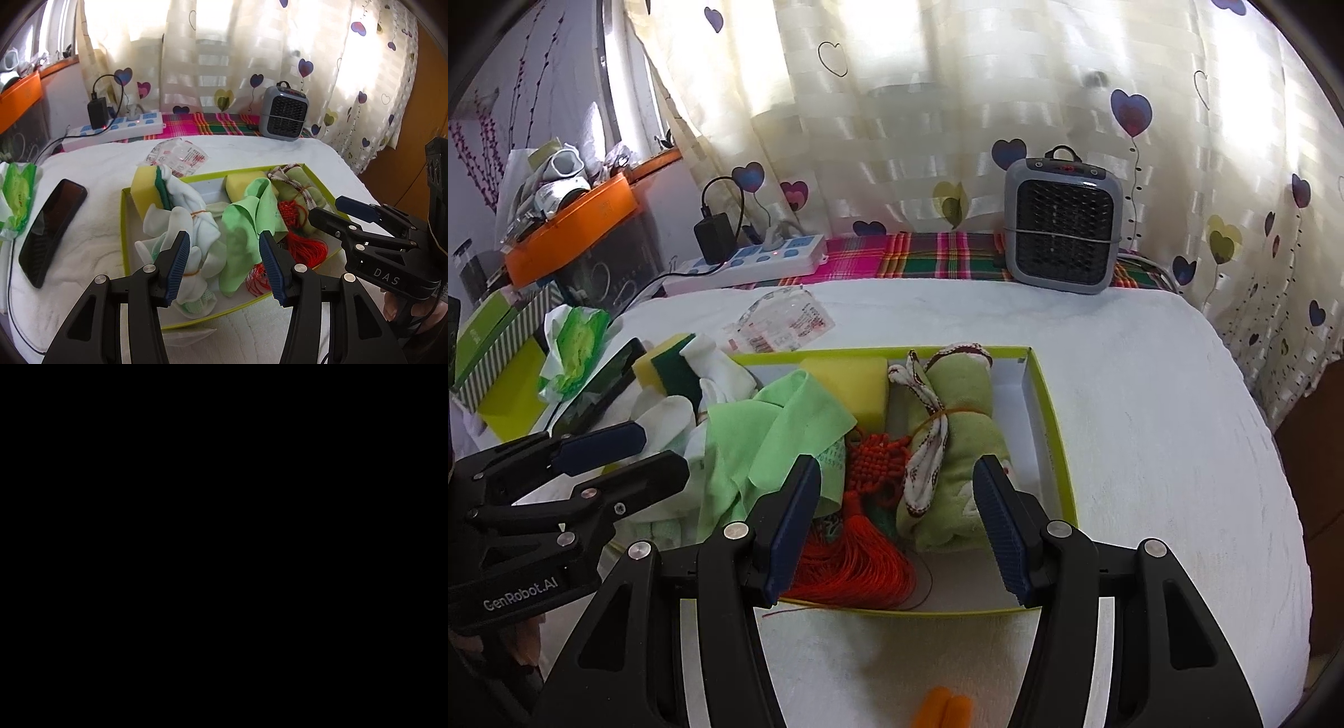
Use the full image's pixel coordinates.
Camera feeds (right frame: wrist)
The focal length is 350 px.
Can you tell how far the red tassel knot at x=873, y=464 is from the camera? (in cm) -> approximately 16.4 cm
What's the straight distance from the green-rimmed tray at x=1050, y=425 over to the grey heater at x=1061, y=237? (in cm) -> approximately 20.5 cm
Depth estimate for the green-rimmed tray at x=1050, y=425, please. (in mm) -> approximately 163 mm
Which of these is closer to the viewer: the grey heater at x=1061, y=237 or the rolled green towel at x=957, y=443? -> the rolled green towel
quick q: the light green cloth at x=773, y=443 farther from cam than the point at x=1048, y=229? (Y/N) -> N
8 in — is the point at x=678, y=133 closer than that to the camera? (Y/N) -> N
